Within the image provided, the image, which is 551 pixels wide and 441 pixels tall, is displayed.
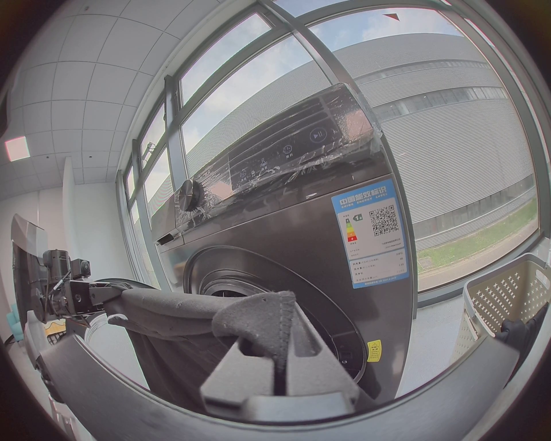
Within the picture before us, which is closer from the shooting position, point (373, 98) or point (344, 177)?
point (344, 177)

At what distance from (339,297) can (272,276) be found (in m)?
0.097

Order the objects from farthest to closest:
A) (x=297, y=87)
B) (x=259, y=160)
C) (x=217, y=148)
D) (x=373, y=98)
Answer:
(x=217, y=148), (x=297, y=87), (x=373, y=98), (x=259, y=160)

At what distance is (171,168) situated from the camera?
1.212 metres

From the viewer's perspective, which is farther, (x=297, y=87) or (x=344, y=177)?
(x=297, y=87)

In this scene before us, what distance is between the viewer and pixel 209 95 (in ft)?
3.627

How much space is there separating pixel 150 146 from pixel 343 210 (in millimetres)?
2556

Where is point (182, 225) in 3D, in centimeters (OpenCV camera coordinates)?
(-19.2, 1.3, 27.6)

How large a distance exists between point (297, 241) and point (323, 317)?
0.403ft

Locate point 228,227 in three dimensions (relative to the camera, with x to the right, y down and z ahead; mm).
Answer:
(-75, 13, 224)

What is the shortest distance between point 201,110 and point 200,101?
10.1cm

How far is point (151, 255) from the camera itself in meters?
2.013

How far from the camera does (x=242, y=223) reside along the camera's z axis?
0.684ft

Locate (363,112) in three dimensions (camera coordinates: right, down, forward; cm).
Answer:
(8.9, -11.0, 11.8)

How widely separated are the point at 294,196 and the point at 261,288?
0.157m

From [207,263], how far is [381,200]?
0.311 meters

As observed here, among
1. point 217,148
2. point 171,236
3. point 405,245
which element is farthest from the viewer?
point 217,148

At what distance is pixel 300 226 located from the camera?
0.172 metres

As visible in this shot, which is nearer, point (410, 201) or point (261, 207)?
point (261, 207)

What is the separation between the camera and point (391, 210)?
0.416ft

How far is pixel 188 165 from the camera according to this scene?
133.8 cm

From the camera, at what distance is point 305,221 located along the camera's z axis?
0.553 ft

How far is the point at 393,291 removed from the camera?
0.133 metres
